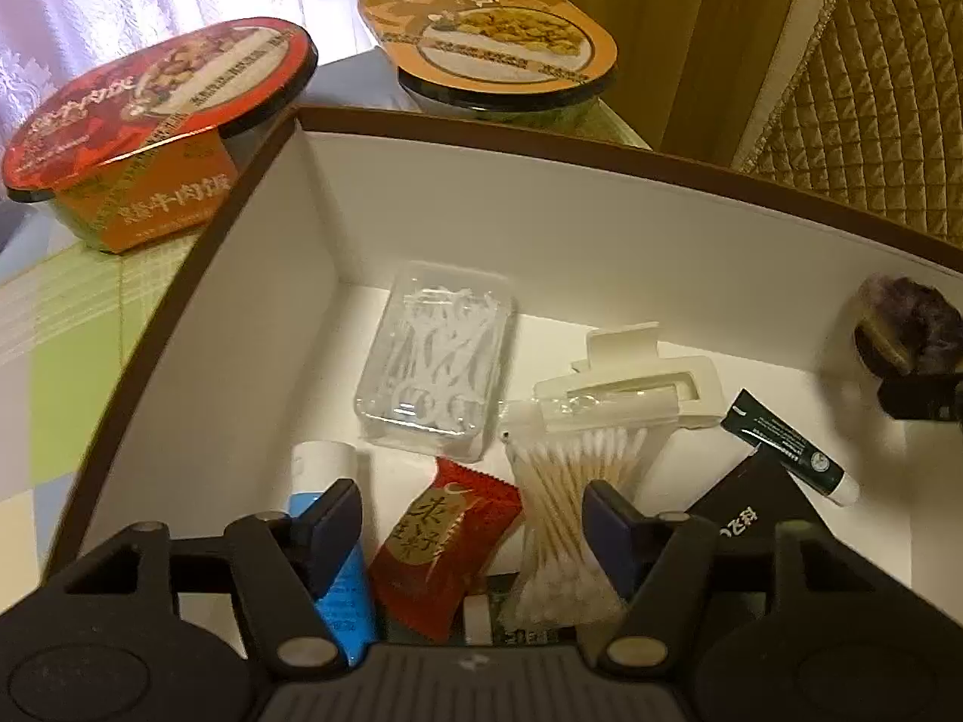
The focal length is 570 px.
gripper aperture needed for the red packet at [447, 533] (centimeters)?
3.7 centimeters
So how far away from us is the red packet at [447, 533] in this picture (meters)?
0.204 meters
